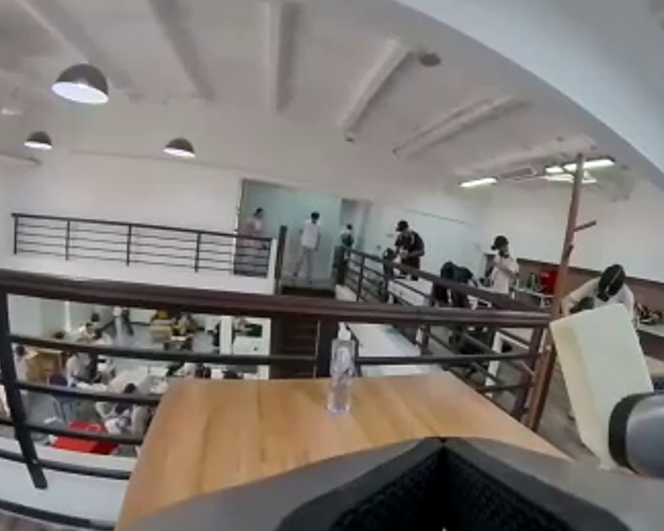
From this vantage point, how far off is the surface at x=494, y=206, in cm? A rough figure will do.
Approximately 584 centimeters.
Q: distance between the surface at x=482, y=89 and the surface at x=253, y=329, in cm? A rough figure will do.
approx 541 centimeters
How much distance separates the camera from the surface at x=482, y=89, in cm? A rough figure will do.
337 centimeters.
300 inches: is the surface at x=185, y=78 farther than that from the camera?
no
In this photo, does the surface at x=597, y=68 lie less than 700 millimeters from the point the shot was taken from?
no
